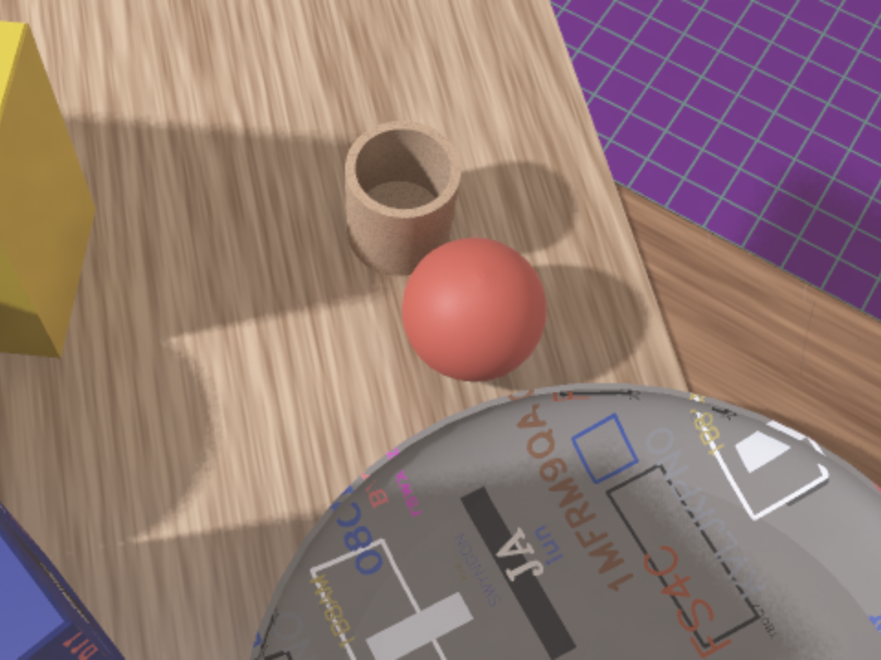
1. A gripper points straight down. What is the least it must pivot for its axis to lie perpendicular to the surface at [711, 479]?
18°
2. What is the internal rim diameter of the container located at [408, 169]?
1.1 inches
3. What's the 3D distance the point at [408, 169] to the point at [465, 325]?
2.8 inches
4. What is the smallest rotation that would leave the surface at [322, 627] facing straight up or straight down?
21°
